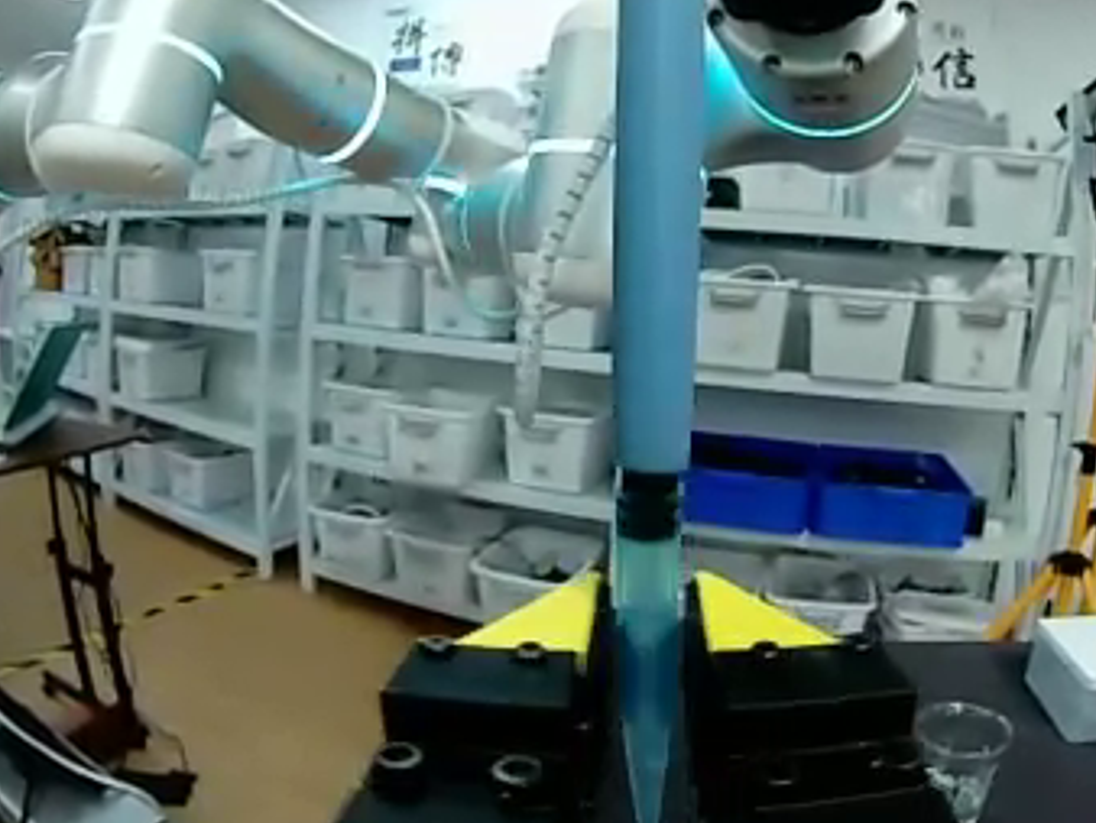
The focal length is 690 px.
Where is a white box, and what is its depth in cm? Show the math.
Location: (556, 452)
Endpoints: (554, 409), (554, 490)
Span in the image = 490 - 409 = 81 px
Physical span ≈ 24.1 cm
Distance from the camera = focal length × physical span / span in the image = 690 × 24.1 / 81 = 205.3 cm
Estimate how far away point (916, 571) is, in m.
2.08
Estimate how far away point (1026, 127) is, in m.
2.10
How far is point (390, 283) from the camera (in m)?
2.08
